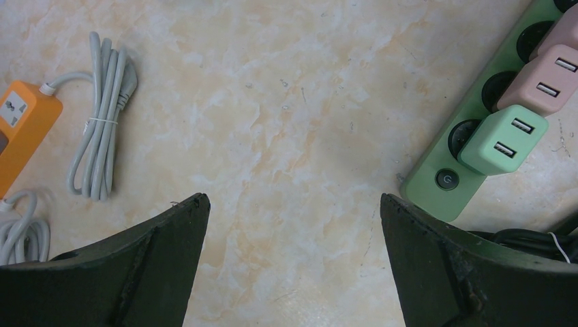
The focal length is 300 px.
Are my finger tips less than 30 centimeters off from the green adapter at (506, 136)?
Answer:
yes
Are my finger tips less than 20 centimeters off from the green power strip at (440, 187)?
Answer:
yes
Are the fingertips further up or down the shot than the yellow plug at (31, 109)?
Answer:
down
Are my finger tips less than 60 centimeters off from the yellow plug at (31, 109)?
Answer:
yes
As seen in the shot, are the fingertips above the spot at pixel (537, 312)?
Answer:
yes
